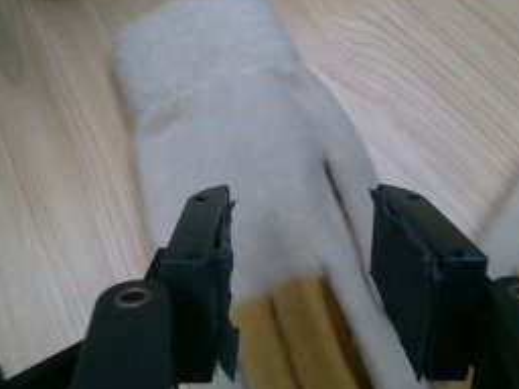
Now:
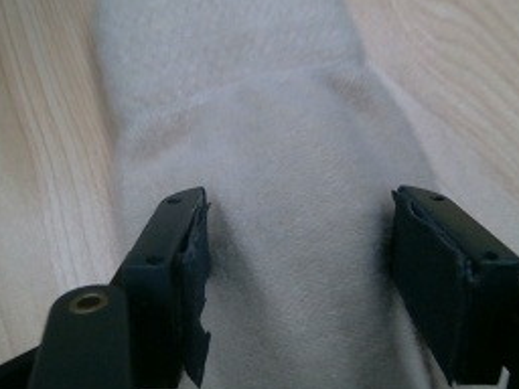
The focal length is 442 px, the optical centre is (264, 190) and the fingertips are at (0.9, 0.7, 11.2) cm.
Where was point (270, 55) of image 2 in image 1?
[233, 60]
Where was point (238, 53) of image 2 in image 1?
[211, 61]
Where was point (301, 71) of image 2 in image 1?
[254, 68]
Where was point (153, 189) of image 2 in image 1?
[161, 152]
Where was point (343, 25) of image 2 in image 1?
[281, 37]
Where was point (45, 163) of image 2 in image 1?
[83, 150]
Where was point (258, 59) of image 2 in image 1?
[225, 63]
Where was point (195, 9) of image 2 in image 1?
[180, 37]
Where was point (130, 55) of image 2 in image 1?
[140, 70]
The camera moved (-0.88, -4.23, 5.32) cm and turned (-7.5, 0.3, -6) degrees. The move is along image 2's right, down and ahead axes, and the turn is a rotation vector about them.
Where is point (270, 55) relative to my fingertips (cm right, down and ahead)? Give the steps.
In image 1: (233, 60)
Lens distortion: small
Corrected for the turn = (233, 60) rotated by (7.5, -0.3, 6) degrees = (247, -9)
Parallax in y = -9 - 55 = -64 px
Pixels from centre = -9 - 190 = -199 px
Depth = (focal length · move down - pixels from centre · move ahead) / parallax = (442 · (-4.23) - (-199) · 5.32) / (-64) = (-1869.66 - (-1058.68)) / (-64) = -810.98 / (-64) = 12.7 cm
Right of the camera = (x - centre x) · depth / focal length = (270 - 264) · 12.7 / 442 = 0.2 cm
Down from the camera = (y - centre y) · depth / focal length = (55 - 190) · 12.7 / 442 = -3.9 cm
Offset = (right, down, depth) - fingertips = (0.2, -3.9, 12.7) - (0.9, 0.7, 11.2) = (-0.7, -4.6, 1.5) cm
Between the fingers? no
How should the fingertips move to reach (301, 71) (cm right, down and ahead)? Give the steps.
In image 1: (254, 68)
Lens distortion: small
Corrected for the turn = (254, 68) rotated by (7.5, -0.3, 6) degrees = (268, 3)
Parallax in y = 3 - 71 = -68 px
Pixels from centre = 3 - 190 = -187 px
Depth = (focal length · move down - pixels from centre · move ahead) / parallax = (442 · (-4.23) - (-187) · 5.32) / (-68) = (-1869.66 - (-994.84)) / (-68) = -874.82 / (-68) = 12.9 cm
Right of the camera = (x - centre x) · depth / focal length = (301 - 264) · 12.9 / 442 = 1.1 cm
Down from the camera = (y - centre y) · depth / focal length = (71 - 190) · 12.9 / 442 = -3.5 cm
Offset = (right, down, depth) - fingertips = (1.1, -3.5, 12.9) - (0.9, 0.7, 11.2) = (0.2, -4.2, 1.7) cm
Between the fingers? no
